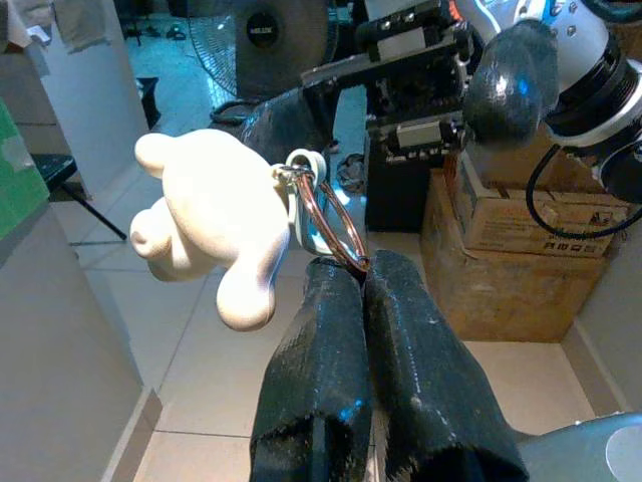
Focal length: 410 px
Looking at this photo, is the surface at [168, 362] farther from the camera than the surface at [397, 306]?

yes

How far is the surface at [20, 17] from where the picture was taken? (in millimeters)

That's 1192 millimetres.

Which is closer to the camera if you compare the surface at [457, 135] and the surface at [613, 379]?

the surface at [457, 135]

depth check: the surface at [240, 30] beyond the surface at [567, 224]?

yes

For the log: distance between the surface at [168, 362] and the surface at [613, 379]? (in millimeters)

The distance is about 1059 millimetres.

